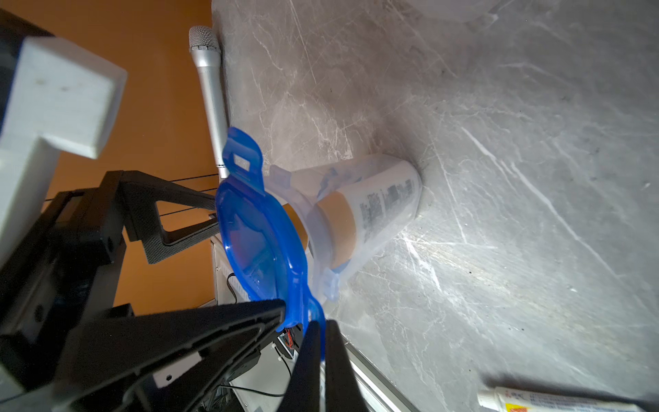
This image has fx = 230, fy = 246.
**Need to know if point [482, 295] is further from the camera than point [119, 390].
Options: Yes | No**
Yes

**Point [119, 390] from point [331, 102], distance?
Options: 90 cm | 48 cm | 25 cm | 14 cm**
25 cm

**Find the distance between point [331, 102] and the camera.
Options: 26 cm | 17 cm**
26 cm

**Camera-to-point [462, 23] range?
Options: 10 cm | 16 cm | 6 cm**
16 cm

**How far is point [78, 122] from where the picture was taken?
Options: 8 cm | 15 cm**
8 cm

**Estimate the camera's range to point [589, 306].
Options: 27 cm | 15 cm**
15 cm

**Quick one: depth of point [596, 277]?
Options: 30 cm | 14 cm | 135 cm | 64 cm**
14 cm

